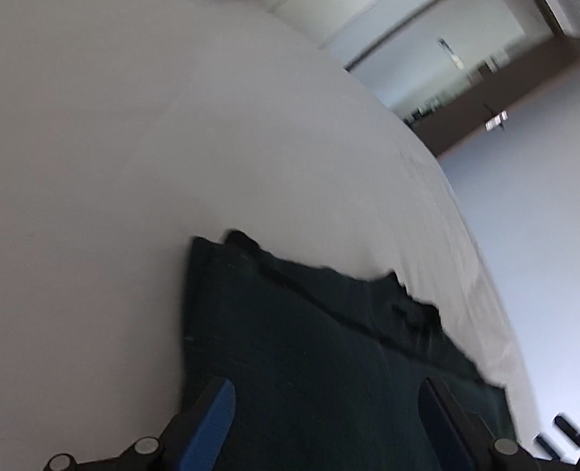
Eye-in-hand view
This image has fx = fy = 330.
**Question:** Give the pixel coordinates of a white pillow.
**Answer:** not visible

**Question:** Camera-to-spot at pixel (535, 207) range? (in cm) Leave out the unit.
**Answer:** 125.7

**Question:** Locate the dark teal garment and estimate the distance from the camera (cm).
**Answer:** (326, 405), 17.8 cm

